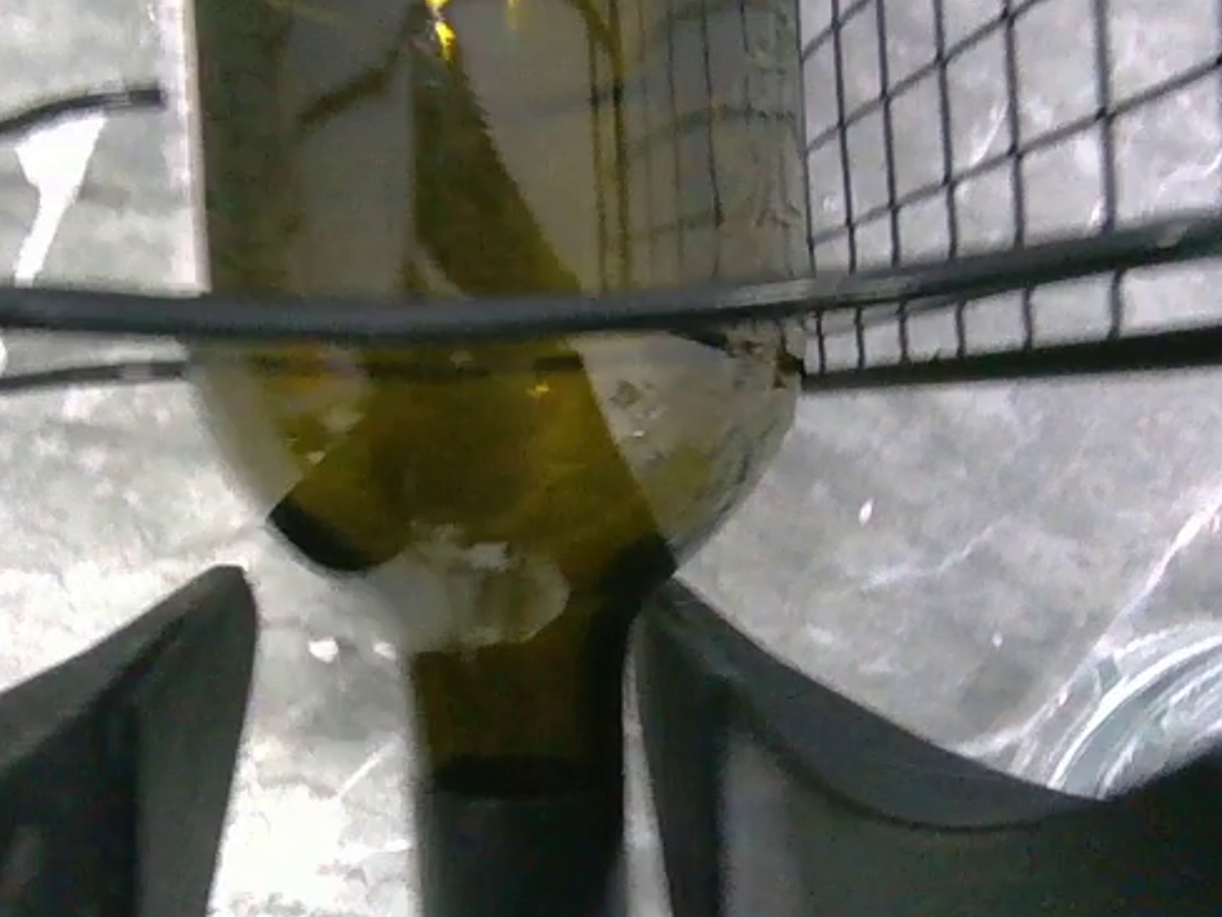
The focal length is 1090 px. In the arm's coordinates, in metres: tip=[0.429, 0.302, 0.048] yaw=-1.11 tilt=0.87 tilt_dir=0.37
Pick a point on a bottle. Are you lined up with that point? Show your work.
Bottle: at (482, 349)
Going straight down, the gripper lands at: (443, 602)
Error right in the image ~ 0.001 m
Error up in the image ~ 0.030 m
Image right, in the arm's axes = (cos(yaw), sin(yaw)) = (cos(-1.11), sin(-1.11)) = (0.445, -0.896)
Image up, in the arm's axes = (-sin(yaw), cos(yaw)) = (0.896, 0.445)
Move = error right * image right + error up * image up = 0.001 * (0.445, -0.896) + 0.030 * (0.896, 0.445) = (0.027, 0.012) m
Goal = tip + move = (0.429, 0.302) + (0.027, 0.012) = (0.456, 0.314) m
Length of the move = sqrt(0.027**2 + 0.012**2) = 0.030 m
Lined up (within 0.02 m)? 0.030 >= 0.02, so no
